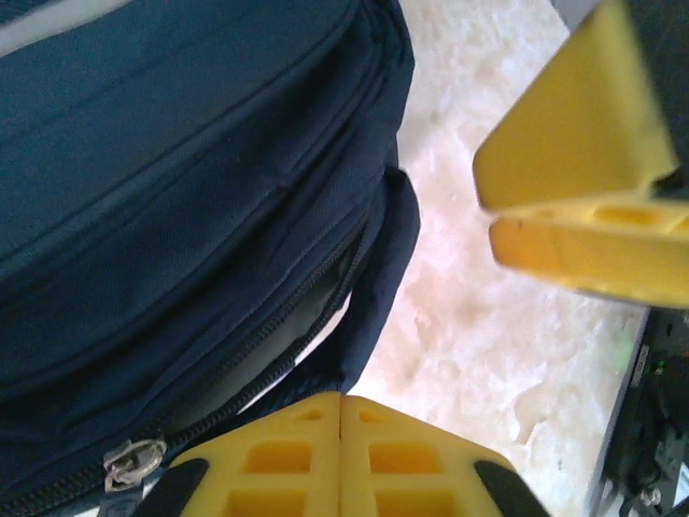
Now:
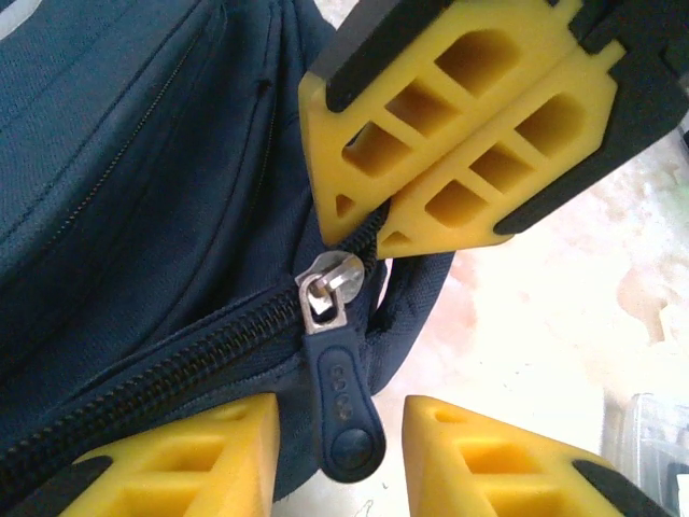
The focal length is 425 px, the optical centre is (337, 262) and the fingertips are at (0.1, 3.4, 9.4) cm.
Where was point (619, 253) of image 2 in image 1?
[542, 367]
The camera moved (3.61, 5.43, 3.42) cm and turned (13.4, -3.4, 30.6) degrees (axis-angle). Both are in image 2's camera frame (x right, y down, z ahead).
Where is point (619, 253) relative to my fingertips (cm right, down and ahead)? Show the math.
Match in image 1: (542, 367)
Lens distortion: small
Without the rotation = (542, 367) rotated by (-13.4, 3.4, -30.6) degrees = (641, 339)
Parallax in y = 339 - 253 = 86 px
Pixels from centre = 339 - 262 = 77 px
Depth = (focal length * move down - pixels from centre * move ahead) / parallax = (425 * 5.43 - 77 * 3.42) / 86 = (2307.75 - 263.34) / 86 = 2044.41 / 86 = 23.8 cm
Right of the camera ≈ 16.0 cm
Down from the camera ≈ -0.5 cm
From the fingertips = (right, down, depth) - fingertips = (16.0, -0.5, 23.8) - (0.1, 3.4, 9.4) = (15.9, -3.9, 14.4) cm
Is that point where the fingertips would close? no
